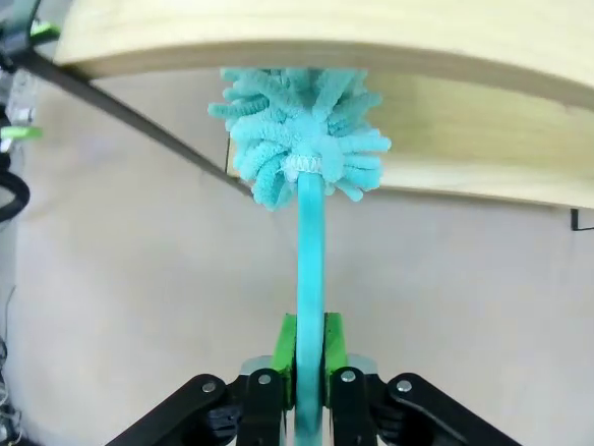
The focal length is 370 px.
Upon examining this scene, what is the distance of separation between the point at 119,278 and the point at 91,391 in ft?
0.64

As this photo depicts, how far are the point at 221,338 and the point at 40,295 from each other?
1.077 ft

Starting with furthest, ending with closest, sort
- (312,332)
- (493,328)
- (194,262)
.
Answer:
(194,262), (493,328), (312,332)

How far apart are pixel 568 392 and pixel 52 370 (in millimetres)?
749

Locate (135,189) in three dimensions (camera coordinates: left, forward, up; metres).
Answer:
(0.212, 0.458, 0.044)

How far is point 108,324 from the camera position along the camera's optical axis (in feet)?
1.50

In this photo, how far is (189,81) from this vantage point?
449mm

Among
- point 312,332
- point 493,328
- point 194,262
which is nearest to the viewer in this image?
point 312,332

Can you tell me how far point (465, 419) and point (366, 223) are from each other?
0.32 metres

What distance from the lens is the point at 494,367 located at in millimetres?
360

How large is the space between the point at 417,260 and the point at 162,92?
0.38 metres

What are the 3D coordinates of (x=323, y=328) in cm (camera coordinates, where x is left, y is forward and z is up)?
(-0.9, 12.0, -3.5)

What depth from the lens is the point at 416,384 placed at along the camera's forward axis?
0.10 m

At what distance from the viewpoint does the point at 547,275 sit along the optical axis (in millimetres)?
354

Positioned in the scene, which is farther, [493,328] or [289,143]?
[493,328]

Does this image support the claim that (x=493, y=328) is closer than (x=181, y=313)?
Yes

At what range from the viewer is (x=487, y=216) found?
37.4 cm

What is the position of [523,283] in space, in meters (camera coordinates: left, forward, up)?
(-0.254, 0.360, -0.066)

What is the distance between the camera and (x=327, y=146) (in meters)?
0.13

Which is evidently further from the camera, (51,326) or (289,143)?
(51,326)

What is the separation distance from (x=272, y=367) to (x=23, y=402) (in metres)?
0.70

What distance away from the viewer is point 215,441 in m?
0.09

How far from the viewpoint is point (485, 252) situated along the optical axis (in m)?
0.37
